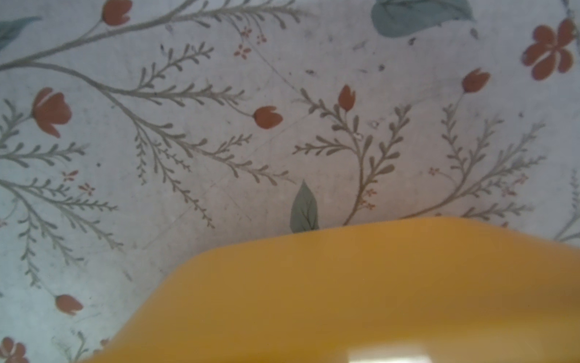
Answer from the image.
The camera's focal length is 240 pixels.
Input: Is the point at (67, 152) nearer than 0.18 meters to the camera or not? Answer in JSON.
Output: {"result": true}
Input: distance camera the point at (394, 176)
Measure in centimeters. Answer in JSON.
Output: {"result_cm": 9.4}
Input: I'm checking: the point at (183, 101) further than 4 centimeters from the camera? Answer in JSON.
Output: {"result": true}
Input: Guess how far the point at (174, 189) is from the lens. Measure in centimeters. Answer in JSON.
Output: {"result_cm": 8.7}
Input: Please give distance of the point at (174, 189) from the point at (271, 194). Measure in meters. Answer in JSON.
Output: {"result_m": 0.037}
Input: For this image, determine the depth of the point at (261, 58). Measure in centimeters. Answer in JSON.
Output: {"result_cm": 8.4}
